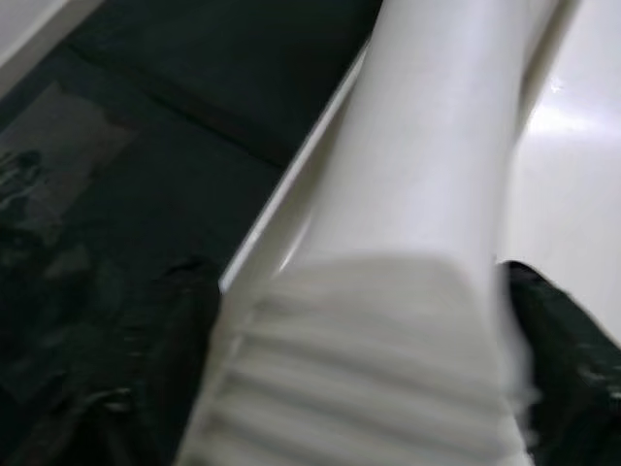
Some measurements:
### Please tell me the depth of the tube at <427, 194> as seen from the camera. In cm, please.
8.6 cm

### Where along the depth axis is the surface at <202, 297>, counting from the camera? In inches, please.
3.3 in

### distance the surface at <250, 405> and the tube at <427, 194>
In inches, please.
2.4 in

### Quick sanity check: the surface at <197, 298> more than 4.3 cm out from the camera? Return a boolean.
true

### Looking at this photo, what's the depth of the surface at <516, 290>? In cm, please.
8.7 cm

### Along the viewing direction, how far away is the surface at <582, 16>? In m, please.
0.141 m

